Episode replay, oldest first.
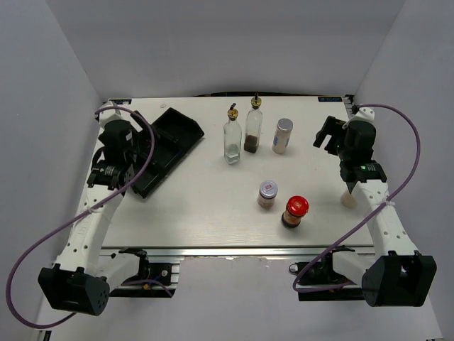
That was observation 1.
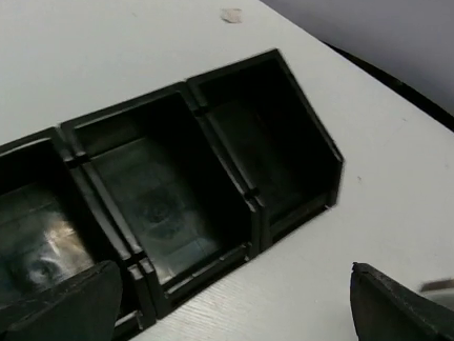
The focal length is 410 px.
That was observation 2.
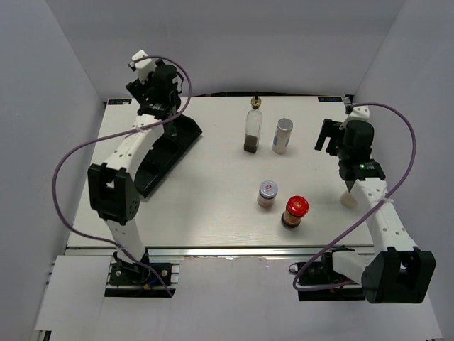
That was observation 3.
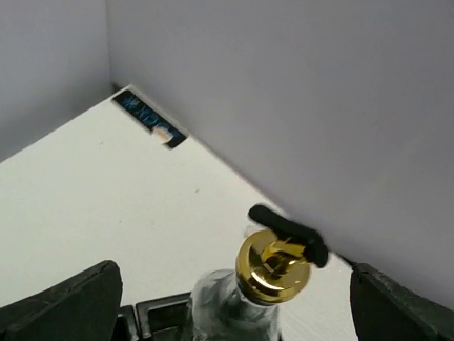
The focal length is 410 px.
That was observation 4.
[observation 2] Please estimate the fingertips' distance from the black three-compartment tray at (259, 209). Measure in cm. About 23.9 cm from the black three-compartment tray at (259, 209).
